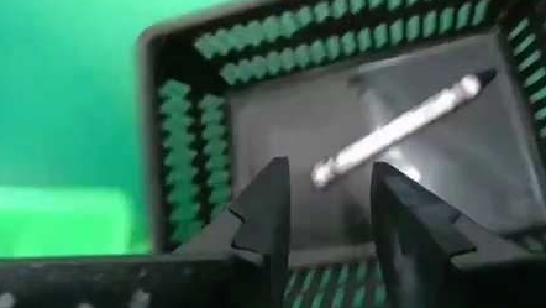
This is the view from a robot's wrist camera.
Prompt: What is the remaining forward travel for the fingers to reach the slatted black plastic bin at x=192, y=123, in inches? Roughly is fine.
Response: approximately 2 in

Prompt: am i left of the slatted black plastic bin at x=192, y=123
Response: no

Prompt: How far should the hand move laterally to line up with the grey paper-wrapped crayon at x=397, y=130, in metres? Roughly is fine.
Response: right: 0.03 m

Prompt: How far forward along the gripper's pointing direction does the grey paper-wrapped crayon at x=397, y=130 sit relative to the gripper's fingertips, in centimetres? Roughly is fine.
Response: approximately 6 cm

